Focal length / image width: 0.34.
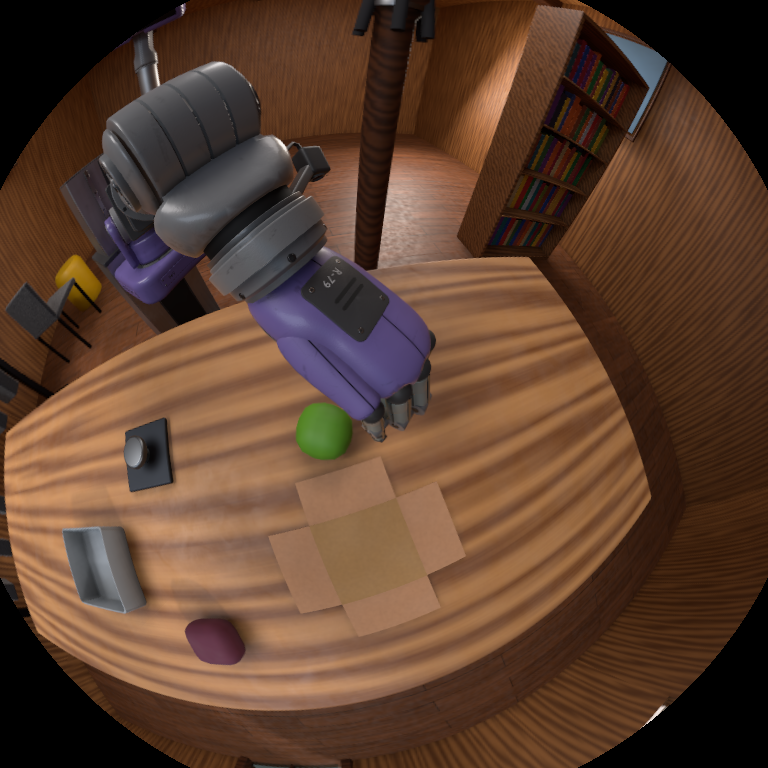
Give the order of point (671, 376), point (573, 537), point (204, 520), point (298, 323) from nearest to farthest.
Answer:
point (298, 323) < point (204, 520) < point (573, 537) < point (671, 376)

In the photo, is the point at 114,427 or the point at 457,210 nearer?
the point at 114,427

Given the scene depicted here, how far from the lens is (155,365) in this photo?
29.0 cm

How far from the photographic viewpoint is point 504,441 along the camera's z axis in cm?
30.6

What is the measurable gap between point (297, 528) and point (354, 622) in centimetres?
13.0

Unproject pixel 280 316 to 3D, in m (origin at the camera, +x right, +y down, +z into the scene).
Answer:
(-0.048, -0.031, 0.110)

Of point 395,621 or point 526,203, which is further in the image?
point 526,203

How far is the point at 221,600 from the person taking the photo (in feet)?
0.612

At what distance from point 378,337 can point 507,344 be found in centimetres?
31.2

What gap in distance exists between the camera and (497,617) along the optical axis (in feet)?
0.689

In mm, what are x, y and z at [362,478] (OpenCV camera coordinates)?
(-23, 103, 270)

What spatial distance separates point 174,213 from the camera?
6.1 centimetres

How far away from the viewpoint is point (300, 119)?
2756mm

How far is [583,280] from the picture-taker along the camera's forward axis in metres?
2.034

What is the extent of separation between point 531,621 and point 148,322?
1290 mm

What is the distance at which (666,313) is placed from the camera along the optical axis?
1.290 metres

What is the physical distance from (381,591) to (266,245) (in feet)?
1.026

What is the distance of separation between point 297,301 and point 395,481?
0.227 meters

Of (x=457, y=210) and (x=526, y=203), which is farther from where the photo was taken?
(x=457, y=210)

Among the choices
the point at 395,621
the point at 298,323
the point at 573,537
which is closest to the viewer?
the point at 298,323

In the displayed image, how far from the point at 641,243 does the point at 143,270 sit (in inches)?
129.79

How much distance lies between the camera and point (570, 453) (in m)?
0.308

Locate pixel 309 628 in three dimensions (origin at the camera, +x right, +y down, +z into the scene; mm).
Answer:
(-84, 276, 191)
